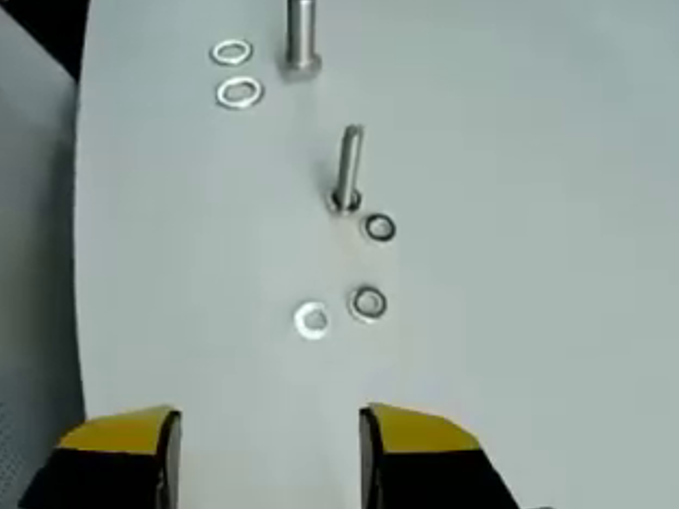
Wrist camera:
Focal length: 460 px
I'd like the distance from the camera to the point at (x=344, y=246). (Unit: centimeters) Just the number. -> 25.3
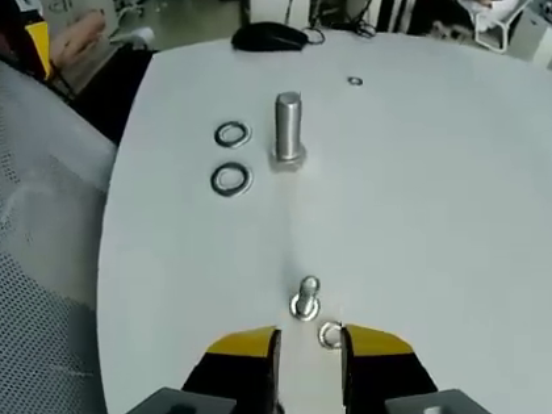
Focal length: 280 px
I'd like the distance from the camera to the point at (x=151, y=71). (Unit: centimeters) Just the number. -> 35.2
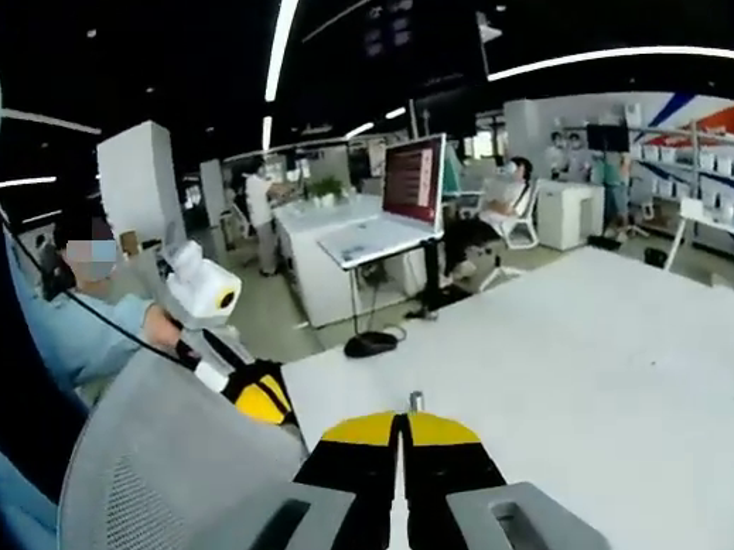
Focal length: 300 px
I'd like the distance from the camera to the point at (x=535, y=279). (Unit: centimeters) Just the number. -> 81.0
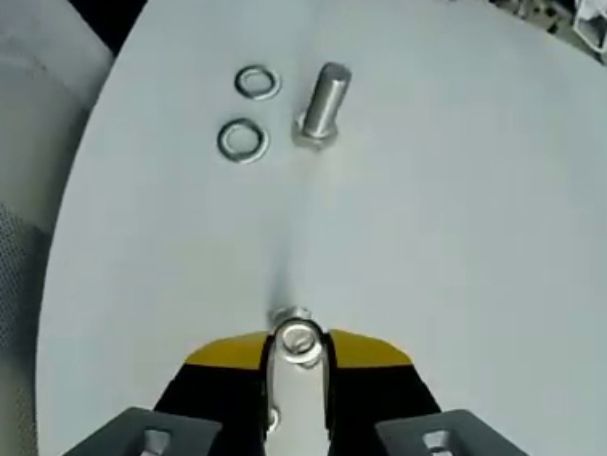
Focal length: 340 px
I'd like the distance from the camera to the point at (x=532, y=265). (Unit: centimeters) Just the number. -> 24.4
